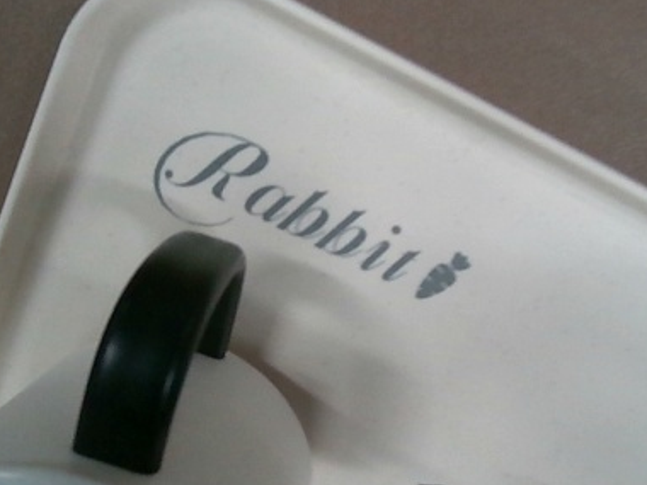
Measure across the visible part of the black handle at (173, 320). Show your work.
Real span ~ 4.8 cm
Edge pixels: (112, 464), (209, 237)
Span in pixels = sqrt((209 - 112)**2 + (464 - 237)**2) = 247 px
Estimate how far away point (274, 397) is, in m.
0.182
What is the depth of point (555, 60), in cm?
16.7
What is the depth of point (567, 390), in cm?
18.7
